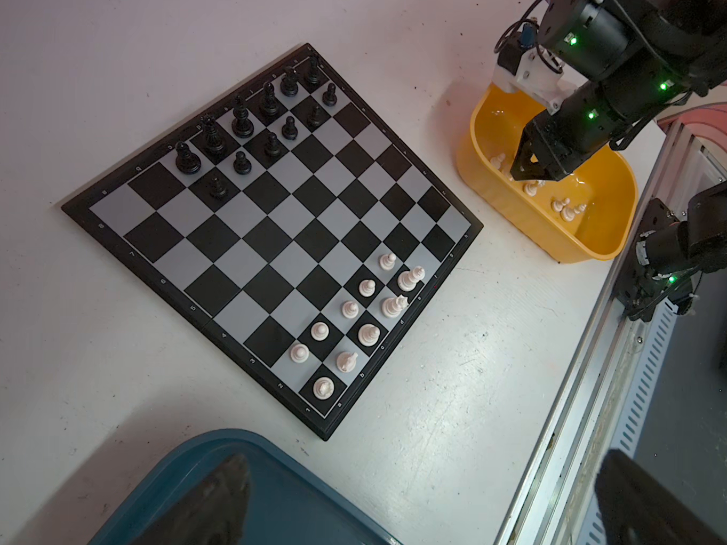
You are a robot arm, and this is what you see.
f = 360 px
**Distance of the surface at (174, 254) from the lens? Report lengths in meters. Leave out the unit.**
0.342

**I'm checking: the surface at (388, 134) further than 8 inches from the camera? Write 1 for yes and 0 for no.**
1

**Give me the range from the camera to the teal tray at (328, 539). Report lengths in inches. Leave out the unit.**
12.8

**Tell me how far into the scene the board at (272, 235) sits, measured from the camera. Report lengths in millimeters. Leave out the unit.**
363

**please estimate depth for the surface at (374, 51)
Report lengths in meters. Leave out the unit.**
0.461

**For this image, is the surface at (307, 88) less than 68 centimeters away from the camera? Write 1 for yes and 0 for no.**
1

